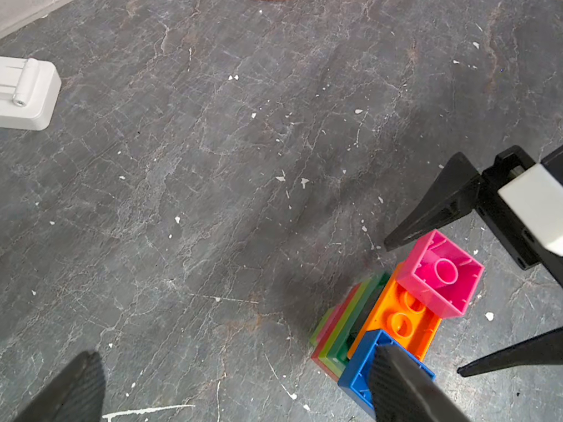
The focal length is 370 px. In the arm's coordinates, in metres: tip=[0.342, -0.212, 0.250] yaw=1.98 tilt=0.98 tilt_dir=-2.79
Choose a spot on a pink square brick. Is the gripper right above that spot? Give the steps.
Pink square brick: pixel (441, 273)
Where the gripper would land: (215, 382)
Gap right in the image ≈ 0.123 m
Gap up in the image ≈ 0.049 m
Image right, in the arm's axes = (cos(yaw), sin(yaw)) = (cos(1.98), sin(1.98)) = (-0.398, 0.917)
Image up, in the arm's axes = (-sin(yaw), cos(yaw)) = (-0.917, -0.398)
Move = gap right × image right + gap up × image up = 0.123 × (-0.398, 0.917) + 0.049 × (-0.917, -0.398) = (-0.094, 0.093) m
Goal = tip + move = (0.342, -0.212) + (-0.094, 0.093) = (0.248, -0.119) m
Length of the move = √((-0.094)² + 0.093²) = 0.132 m
Lined up (within 0.02 m)? 0.132 ≥ 0.02, so no
